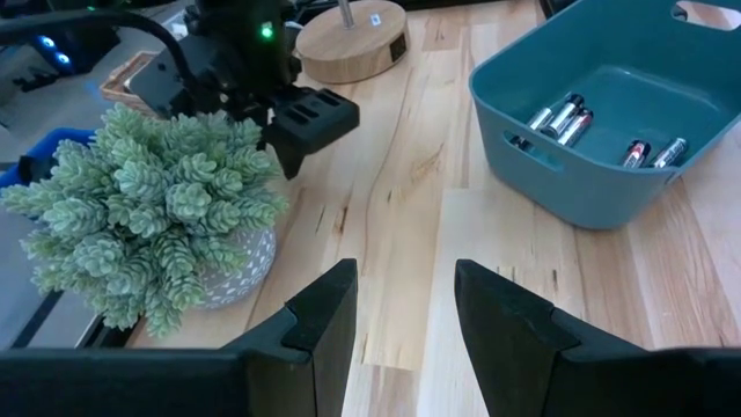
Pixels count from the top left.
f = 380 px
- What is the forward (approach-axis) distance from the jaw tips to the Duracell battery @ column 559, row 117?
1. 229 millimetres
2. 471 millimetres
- 1
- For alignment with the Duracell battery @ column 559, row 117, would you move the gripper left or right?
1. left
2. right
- 2
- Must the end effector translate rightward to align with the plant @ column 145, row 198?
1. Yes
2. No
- 2
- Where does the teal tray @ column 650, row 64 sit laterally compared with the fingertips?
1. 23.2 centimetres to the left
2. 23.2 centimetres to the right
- 2
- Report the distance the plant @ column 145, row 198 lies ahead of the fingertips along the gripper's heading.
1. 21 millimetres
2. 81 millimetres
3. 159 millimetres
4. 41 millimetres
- 2
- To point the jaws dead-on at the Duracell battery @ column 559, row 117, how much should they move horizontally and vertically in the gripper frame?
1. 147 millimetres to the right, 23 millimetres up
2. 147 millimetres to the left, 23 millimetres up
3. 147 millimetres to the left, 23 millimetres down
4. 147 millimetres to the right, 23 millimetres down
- 1
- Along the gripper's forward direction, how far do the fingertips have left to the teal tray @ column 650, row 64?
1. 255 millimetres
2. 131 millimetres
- 1
